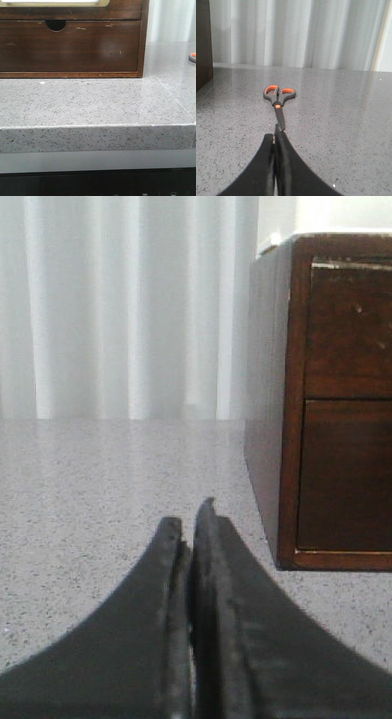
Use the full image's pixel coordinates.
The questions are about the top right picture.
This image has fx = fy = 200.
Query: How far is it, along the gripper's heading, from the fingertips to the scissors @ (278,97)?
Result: 32.7 centimetres more.
